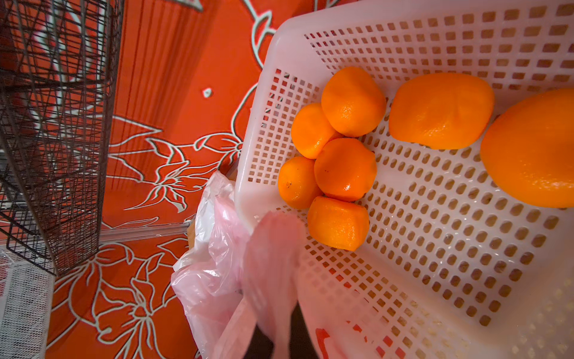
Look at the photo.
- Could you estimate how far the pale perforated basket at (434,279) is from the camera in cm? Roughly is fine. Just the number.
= 21
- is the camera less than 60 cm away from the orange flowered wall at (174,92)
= Yes.
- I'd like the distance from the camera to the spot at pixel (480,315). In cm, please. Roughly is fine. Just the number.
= 18
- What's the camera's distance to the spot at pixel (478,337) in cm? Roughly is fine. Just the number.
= 18
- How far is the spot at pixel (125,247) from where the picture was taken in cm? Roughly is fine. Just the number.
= 71
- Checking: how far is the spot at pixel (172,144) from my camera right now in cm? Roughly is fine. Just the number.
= 46
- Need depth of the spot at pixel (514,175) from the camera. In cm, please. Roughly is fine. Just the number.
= 14
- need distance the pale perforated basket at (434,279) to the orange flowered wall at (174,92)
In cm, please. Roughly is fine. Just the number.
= 45
